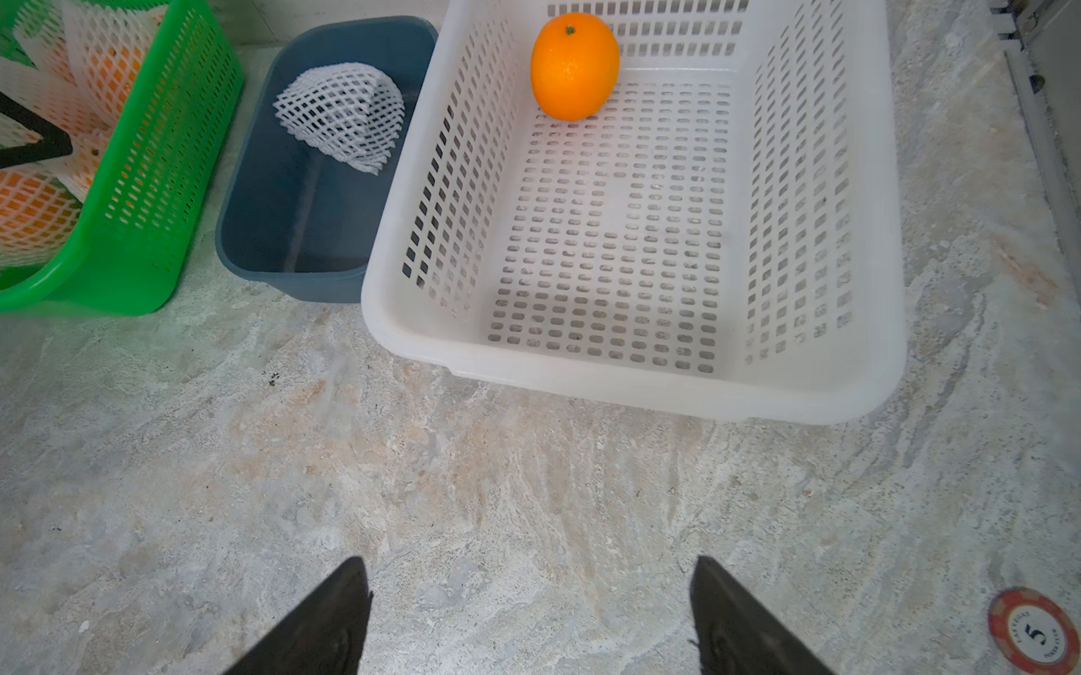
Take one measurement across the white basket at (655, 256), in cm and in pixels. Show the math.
True size ~ 26.7 cm
Edges: (384, 211), (898, 211)
Size in the image = 898 - 384 = 514 px
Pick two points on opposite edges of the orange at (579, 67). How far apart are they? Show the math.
True size ~ 7.4 cm
Edges: (531, 67), (619, 67)
Size in the image = 619 - 531 = 88 px
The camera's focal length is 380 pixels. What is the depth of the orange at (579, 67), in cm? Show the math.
Depth = focal length * true size / size in the image = 380 * 7.4 / 88 = 32.0 cm
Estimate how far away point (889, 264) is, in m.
0.175
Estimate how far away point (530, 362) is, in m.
0.189
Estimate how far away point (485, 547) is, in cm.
26.7
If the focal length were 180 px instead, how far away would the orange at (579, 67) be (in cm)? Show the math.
Depth = focal length * true size / size in the image = 180 * 7.4 / 88 = 15.1 cm
